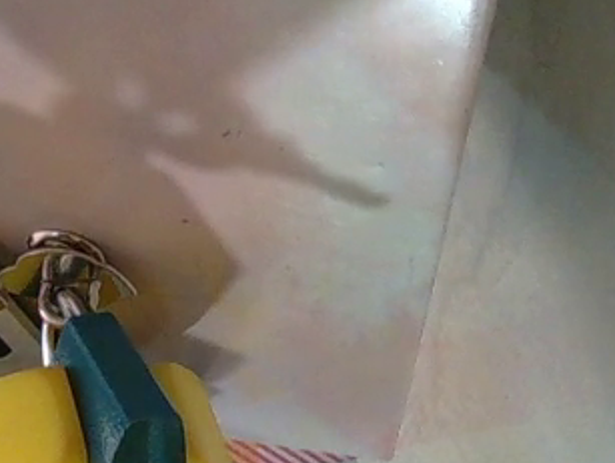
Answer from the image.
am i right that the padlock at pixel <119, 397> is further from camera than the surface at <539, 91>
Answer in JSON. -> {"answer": false}
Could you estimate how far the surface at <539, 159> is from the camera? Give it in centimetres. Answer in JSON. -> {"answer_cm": 24.5}
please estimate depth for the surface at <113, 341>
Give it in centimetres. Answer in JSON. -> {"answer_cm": 10.7}
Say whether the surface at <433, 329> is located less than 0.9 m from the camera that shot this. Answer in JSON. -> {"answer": true}
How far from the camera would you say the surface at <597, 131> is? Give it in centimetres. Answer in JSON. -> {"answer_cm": 21.1}
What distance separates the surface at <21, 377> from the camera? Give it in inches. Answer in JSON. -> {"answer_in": 4.1}
